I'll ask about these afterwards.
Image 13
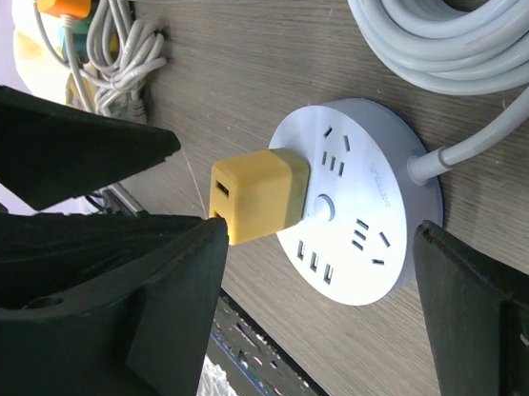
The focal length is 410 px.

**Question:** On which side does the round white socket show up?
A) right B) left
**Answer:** A) right

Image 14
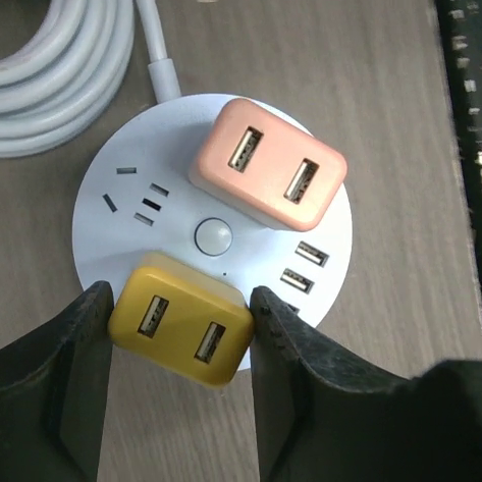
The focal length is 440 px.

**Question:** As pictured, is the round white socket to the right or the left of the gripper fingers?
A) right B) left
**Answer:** B) left

